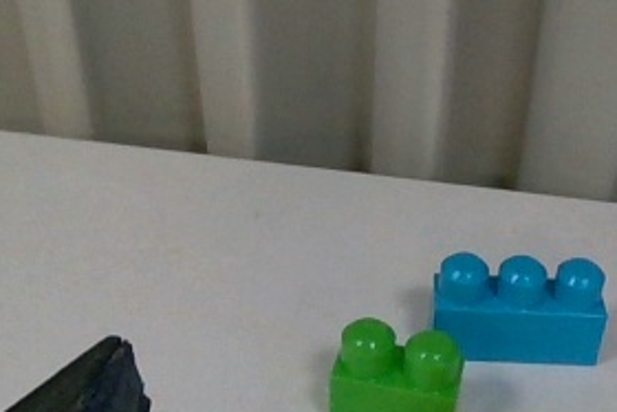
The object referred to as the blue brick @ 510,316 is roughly 0.097 meters long.
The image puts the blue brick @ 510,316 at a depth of 0.489 meters.
